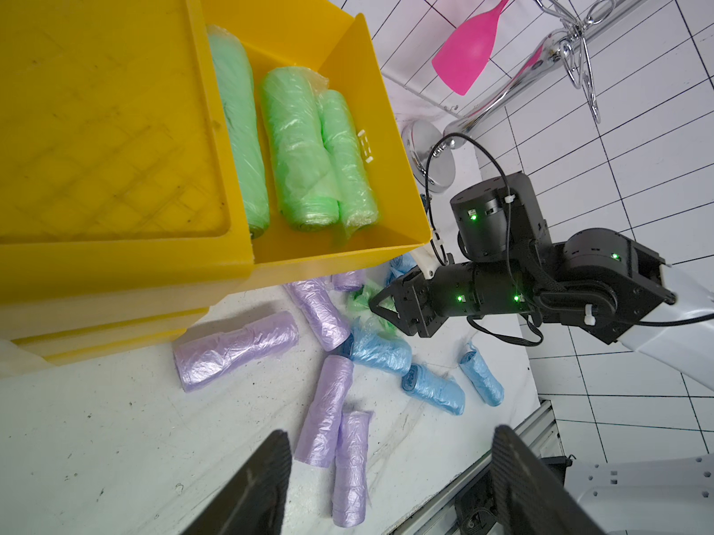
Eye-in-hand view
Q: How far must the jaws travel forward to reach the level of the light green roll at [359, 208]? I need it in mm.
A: roughly 159 mm
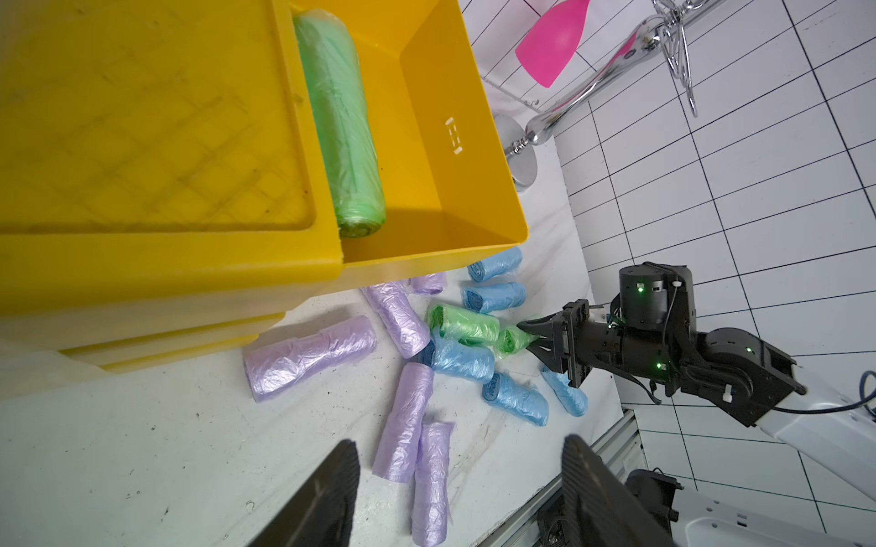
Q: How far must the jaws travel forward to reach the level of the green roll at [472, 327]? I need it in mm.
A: roughly 273 mm
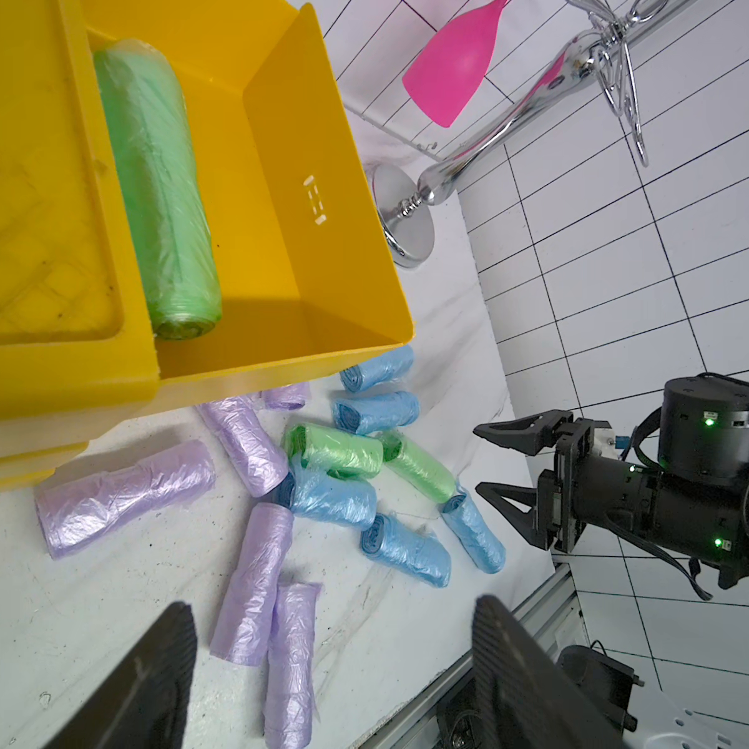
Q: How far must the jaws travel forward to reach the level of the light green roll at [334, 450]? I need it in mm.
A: roughly 268 mm
